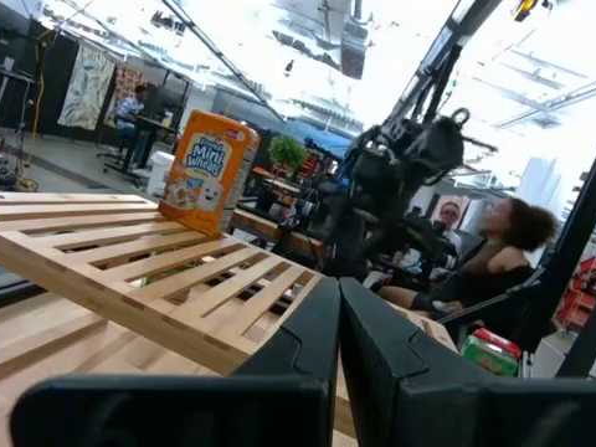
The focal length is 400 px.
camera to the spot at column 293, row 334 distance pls roughly 0.071 meters
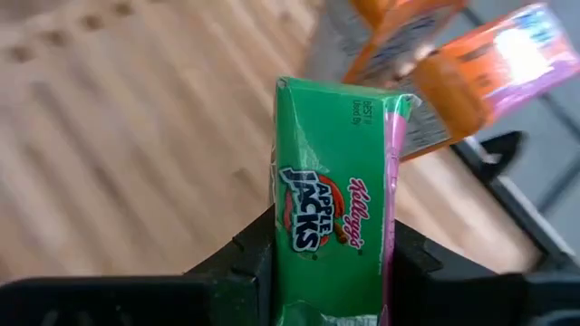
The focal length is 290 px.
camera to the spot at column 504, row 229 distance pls roughly 0.430 meters
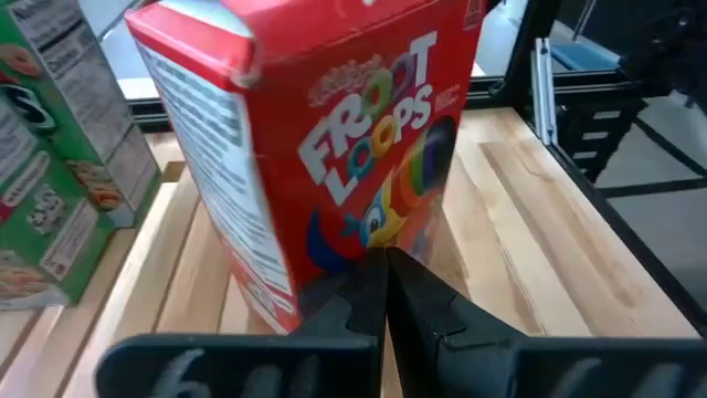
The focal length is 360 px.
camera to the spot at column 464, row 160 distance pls roughly 0.493 meters
